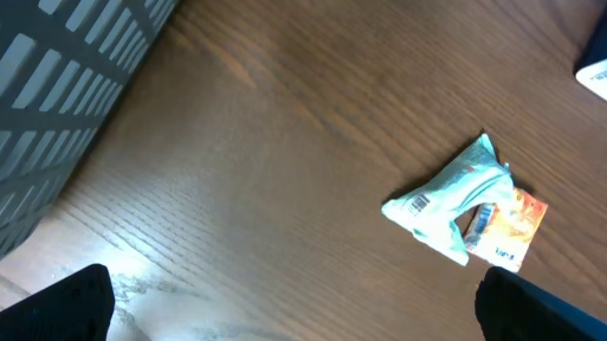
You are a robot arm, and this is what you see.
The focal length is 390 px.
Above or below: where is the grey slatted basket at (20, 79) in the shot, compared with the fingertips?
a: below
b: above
b
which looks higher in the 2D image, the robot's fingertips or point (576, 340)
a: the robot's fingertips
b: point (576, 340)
a
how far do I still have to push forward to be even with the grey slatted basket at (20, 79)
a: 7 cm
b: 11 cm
a
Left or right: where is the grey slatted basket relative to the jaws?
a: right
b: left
b
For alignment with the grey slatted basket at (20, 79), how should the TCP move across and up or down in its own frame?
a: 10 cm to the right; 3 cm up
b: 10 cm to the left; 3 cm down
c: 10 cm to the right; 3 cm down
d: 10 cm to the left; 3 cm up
d
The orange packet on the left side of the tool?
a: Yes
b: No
b
